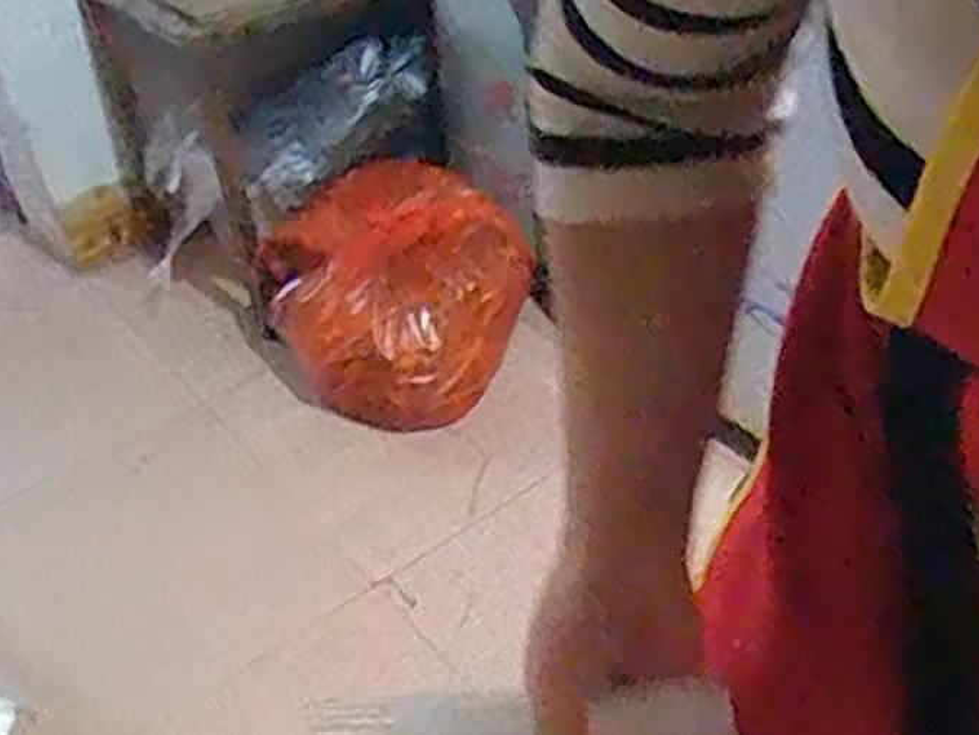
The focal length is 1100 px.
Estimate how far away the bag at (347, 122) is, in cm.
182.9
